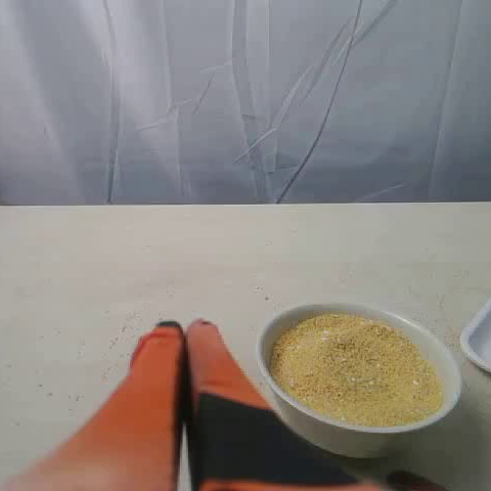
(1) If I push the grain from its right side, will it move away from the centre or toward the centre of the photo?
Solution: toward the centre
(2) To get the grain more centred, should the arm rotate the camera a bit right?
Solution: yes
